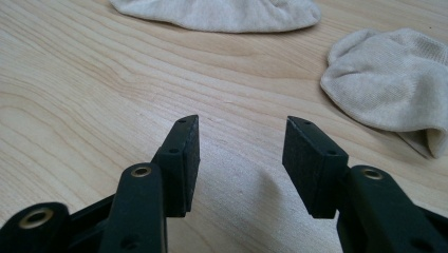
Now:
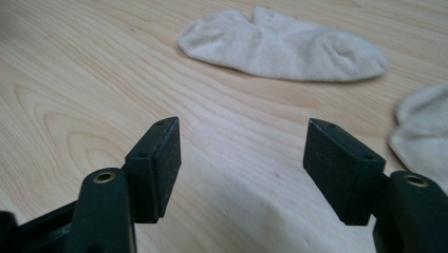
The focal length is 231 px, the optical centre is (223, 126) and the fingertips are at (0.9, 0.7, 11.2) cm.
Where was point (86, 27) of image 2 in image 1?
out of view
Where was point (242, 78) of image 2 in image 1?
[178, 32]
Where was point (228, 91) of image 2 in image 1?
[163, 44]
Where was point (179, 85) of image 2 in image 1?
[109, 41]
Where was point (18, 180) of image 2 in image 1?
out of view
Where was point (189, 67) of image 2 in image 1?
[122, 24]
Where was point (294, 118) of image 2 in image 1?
[229, 66]
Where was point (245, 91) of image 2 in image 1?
[181, 44]
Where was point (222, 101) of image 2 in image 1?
[156, 54]
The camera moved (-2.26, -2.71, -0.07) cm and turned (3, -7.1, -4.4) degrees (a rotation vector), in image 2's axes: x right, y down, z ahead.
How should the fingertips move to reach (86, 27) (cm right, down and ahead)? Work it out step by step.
In image 1: out of view, so can't triangulate
Estimated depth ≈ 22.8 cm
Right of the camera ≈ -13.8 cm
Down from the camera ≈ -9.9 cm
From the fingertips = (right, down, depth) − fingertips = (-13.8, -9.9, 22.8) − (0.9, 0.7, 11.2) = (-14.7, -10.6, 11.6) cm
Would closing now pinch that exact spot? no
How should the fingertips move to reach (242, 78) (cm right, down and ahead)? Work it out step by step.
In image 1: (178, 32)
Lens distortion: small
With the camera's turn undone = (178, 32) rotated by (-3, 7.1, 4.4) degrees = (214, 45)
Shift in y = 45 − 78 = -33 px
Pixels from centre = 45 − 126 = -81 px
Depth = (focal length × move down − pixels from centre × move ahead) ÷ shift = (231 × (-2.71) − (-81) × (-0.07)) ÷ (-33) = (-626.01 − 5.67) ÷ (-33) = -631.68 ÷ (-33) = 19.1 cm
Right of the camera = (x − centre x) × depth ÷ focal length = (242 − 223) × 19.1 ÷ 231 = 1.6 cm
Down from the camera = (y − centre y) × depth ÷ focal length = (78 − 126) × 19.1 ÷ 231 = -4.0 cm
From the fingertips = (right, down, depth) − fingertips = (1.6, -4.0, 19.1) − (0.9, 0.7, 11.2) = (0.7, -4.7, 7.9) cm
Would closing now pinch that exact spot? no
